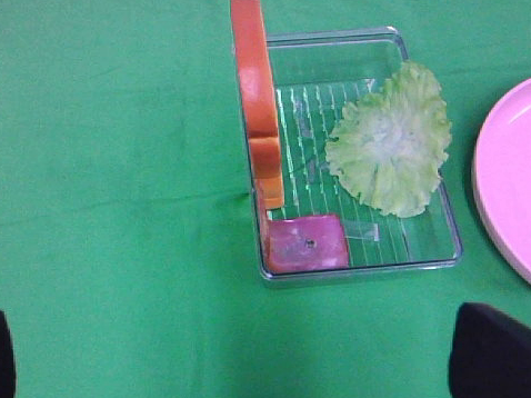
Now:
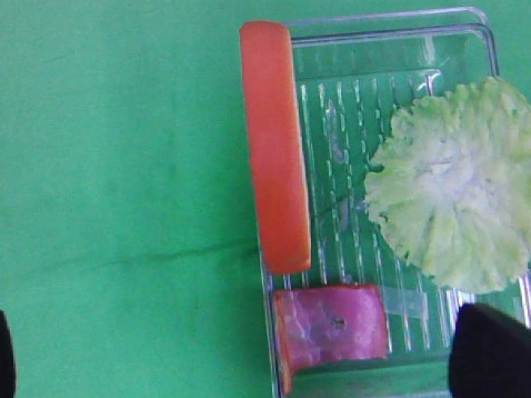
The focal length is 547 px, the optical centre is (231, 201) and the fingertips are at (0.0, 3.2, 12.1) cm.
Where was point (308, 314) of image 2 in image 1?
[286, 238]
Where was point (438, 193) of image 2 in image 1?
[379, 154]
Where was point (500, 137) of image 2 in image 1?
[413, 99]
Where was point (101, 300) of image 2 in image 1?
[127, 228]
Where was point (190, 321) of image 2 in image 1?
[194, 242]
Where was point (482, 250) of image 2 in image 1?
[412, 182]
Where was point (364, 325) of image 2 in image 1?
[329, 243]
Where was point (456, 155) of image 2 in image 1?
[389, 125]
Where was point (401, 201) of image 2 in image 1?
[353, 160]
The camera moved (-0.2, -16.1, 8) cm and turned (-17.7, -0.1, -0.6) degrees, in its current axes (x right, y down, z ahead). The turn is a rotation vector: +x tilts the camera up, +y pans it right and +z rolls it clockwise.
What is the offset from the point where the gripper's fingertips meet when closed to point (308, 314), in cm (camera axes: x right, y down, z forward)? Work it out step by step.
In image 1: (286, 238)
Lens distortion: small
Corrected for the turn = (286, 238) rotated by (17.7, 0.1, 0.6) degrees = (289, 67)
Parallax in y = 67 - 314 = -247 px
Pixels from centre = 67 - 201 = -134 px
Depth = (focal length * move down - pixels from centre * move ahead) / parallax = (547 * (-16.1) - (-134) * 8) / (-247) = (-8806.7 - (-1072)) / (-247) = -7734.7 / (-247) = 31.3 cm
Right of the camera = (x - centre x) * depth / focal length = (308 - 231) * 31.3 / 547 = 4.4 cm
Down from the camera = (y - centre y) * depth / focal length = (314 - 201) * 31.3 / 547 = 6.5 cm
From the fingertips = (right, down, depth) - fingertips = (4.4, 6.5, 31.3) - (0.0, 3.2, 12.1) = (4.4, 3.3, 19.2) cm
Would the fingertips close on that exact spot? no
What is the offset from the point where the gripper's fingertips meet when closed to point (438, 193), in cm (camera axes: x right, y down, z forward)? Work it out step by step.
In image 1: (379, 154)
Lens distortion: small
Corrected for the turn = (379, 154) rotated by (17.7, 0.1, 0.6) degrees = (393, -25)
Parallax in y = -25 - 193 = -218 px
Pixels from centre = -25 - 201 = -226 px
Depth = (focal length * move down - pixels from centre * move ahead) / parallax = (547 * (-16.1) - (-226) * 8) / (-218) = (-8806.7 - (-1808)) / (-218) = -6998.7 / (-218) = 32.1 cm
Right of the camera = (x - centre x) * depth / focal length = (438 - 231) * 32.1 / 547 = 12.1 cm
Down from the camera = (y - centre y) * depth / focal length = (193 - 201) * 32.1 / 547 = -0.5 cm
From the fingertips = (right, down, depth) - fingertips = (12.1, -0.5, 32.1) - (0.0, 3.2, 12.1) = (12.1, -3.7, 20.0) cm
Would the fingertips close on that exact spot? no
